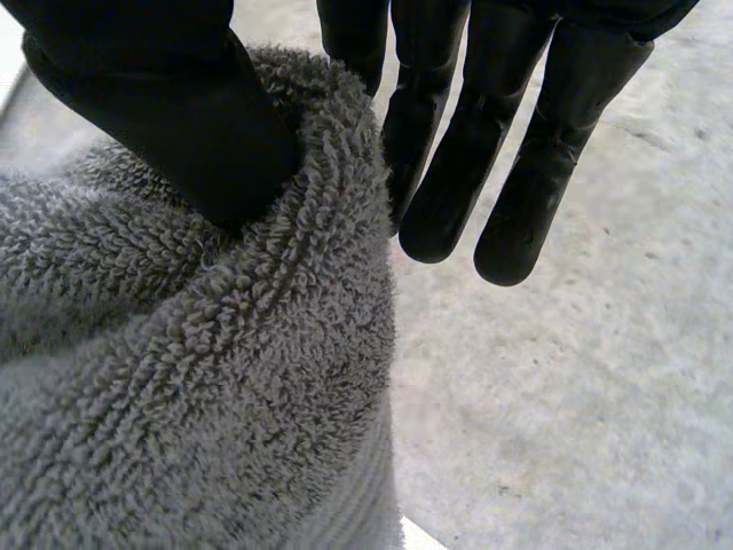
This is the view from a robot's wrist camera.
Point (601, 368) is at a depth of 54 centimetres.
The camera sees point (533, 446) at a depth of 55 centimetres.
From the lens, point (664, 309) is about 53 centimetres away.
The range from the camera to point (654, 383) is 53 centimetres.
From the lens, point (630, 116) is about 54 centimetres away.
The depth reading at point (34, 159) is 75 centimetres.
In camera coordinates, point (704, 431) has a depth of 51 centimetres.
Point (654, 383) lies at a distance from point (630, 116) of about 32 centimetres.
